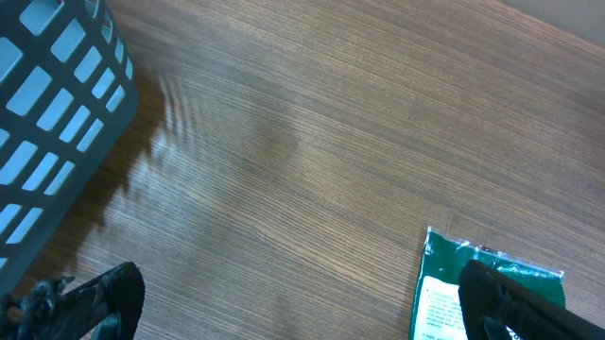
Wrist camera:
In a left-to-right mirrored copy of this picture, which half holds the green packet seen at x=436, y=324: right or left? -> left
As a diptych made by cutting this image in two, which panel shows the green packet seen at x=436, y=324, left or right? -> right
